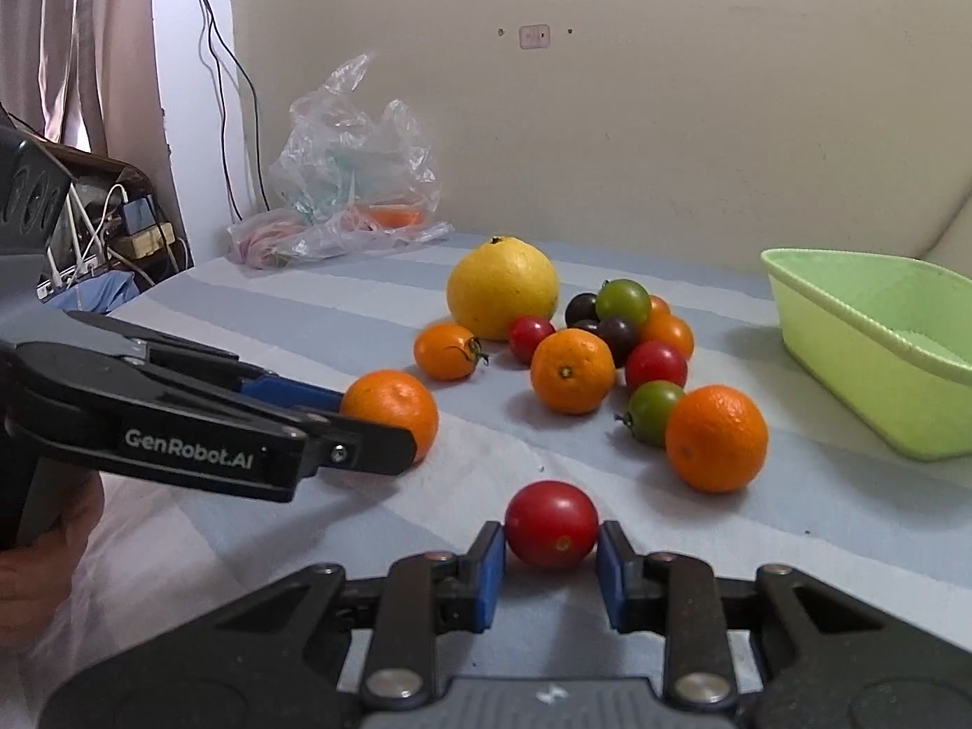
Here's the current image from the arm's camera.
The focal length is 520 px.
To widen the gap between the big yellow fruit at 503,281 and the green tomato at 651,405 by moving only the big yellow fruit at 503,281, should it be shoved right or left in the image?
Left

Sweeping a sheet leftward across the whole view, which ends up covered first: the green tomato at 651,405 or the big yellow fruit at 503,281?
The green tomato

Suppose the lens faces north horizontally: is the pale green basket at 951,370 more to the west or east of the image centre?
East

